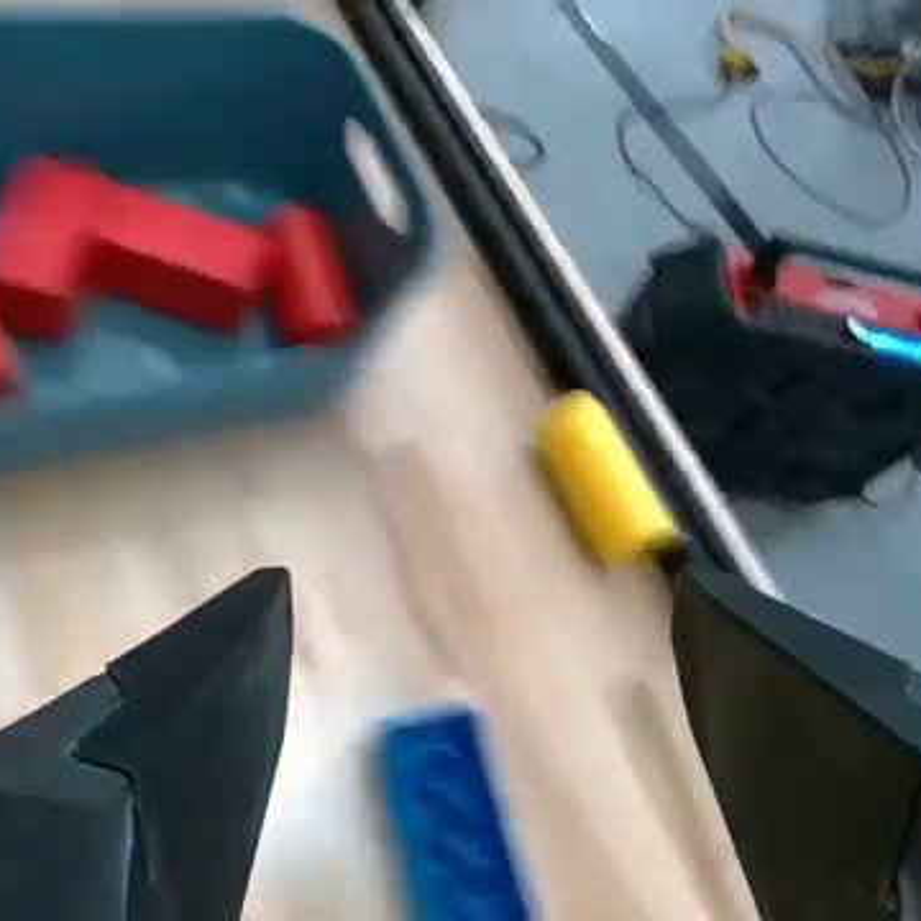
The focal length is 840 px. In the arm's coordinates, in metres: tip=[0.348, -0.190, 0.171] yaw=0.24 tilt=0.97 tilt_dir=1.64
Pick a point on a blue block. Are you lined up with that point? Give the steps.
Blue block: pixel (464, 873)
Where the gripper would land if lowered straight down: (291, 842)
Gap right in the image ≈ 0.046 m
Gap up in the image ≈ -0.009 m
Image right, in the arm's axes = (cos(yaw), sin(yaw)) = (cos(0.24), sin(0.24)) = (0.971, 0.238)
Image up, in the arm's axes = (-sin(yaw), cos(yaw)) = (-0.238, 0.971)
Move = gap right × image right + gap up × image up = 0.046 × (0.971, 0.238) + (-0.009) × (-0.238, 0.971) = (0.047, 0.002) m
Goal = tip + move = (0.348, -0.190) + (0.047, 0.002) = (0.395, -0.188) m
Length of the move = √(0.047² + 0.002²) = 0.047 m
Lined up (within 0.02 m)? 0.047 ≥ 0.02, so no
